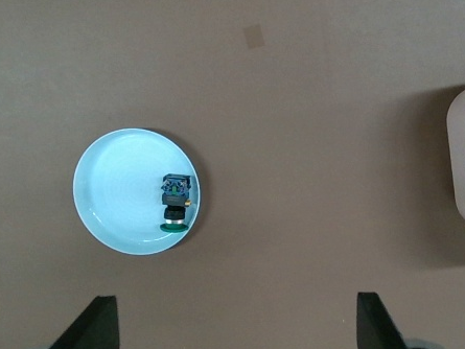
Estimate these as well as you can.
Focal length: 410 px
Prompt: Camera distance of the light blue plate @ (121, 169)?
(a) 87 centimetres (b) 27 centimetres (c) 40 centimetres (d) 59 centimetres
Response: d

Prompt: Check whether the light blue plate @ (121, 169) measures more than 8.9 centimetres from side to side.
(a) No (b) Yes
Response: b

